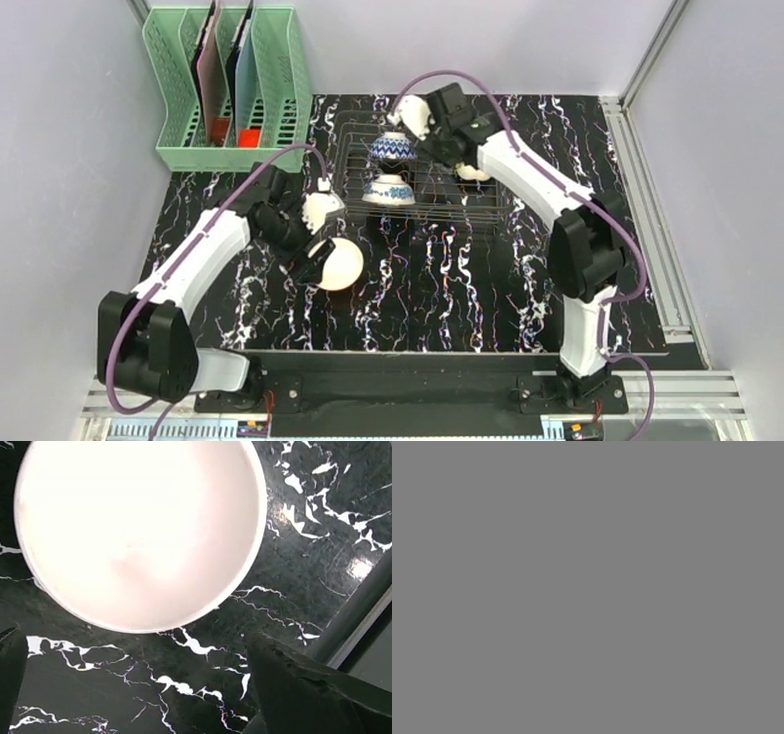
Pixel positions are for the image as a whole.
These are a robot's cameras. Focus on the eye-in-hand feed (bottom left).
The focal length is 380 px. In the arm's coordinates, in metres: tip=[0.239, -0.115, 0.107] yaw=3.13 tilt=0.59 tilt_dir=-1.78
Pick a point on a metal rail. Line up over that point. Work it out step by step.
Metal rail: pixel (375, 605)
Going straight down, the gripper lands at: (127, 598)
Error right in the image ≈ 0.188 m
Error up in the image ≈ -0.028 m
Image right, in the arm's axes = (cos(yaw), sin(yaw)) = (cos(3.13), sin(3.13)) = (-1.000, 0.012)
Image up, in the arm's axes = (-sin(yaw), cos(yaw)) = (-0.012, -1.000)
Move = error right × image right + error up × image up = 0.188 × (-1.000, 0.012) + (-0.028) × (-0.012, -1.000) = (-0.188, 0.030) m
New position = tip + move = (0.239, -0.115) + (-0.188, 0.030) = (0.051, -0.085) m
Length of the move = √((-0.188)² + 0.030²) = 0.190 m
Lined up before moving (within 0.02 m)? 0.190 ≥ 0.02, so no
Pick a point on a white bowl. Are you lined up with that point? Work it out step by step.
White bowl: pixel (139, 501)
Going straight down, the gripper lands at: (127, 598)
Error right in the image ≈ 0.011 m
Error up in the image ≈ 0.047 m
Image right, in the arm's axes = (cos(yaw), sin(yaw)) = (cos(3.13), sin(3.13)) = (-1.000, 0.012)
Image up, in the arm's axes = (-sin(yaw), cos(yaw)) = (-0.012, -1.000)
Move = error right × image right + error up × image up = 0.011 × (-1.000, 0.012) + 0.047 × (-0.012, -1.000) = (-0.012, -0.047) m
New position = tip + move = (0.239, -0.115) + (-0.012, -0.047) = (0.227, -0.162) m
Length of the move = √((-0.012)² + (-0.047)²) = 0.049 m
Lined up (within 0.02 m)? 0.049 ≥ 0.02, so no
